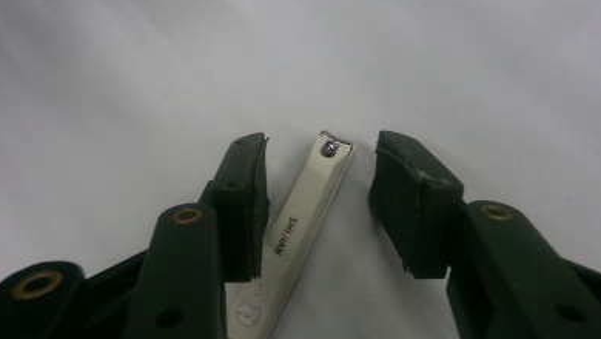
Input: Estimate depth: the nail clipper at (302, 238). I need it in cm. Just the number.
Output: 9.2
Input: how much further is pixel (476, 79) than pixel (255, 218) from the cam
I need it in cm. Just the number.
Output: 3.6
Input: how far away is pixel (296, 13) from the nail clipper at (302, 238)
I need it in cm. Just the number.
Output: 8.4
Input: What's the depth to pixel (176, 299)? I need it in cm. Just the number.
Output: 5.1
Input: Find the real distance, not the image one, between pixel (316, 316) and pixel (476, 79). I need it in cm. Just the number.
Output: 9.3
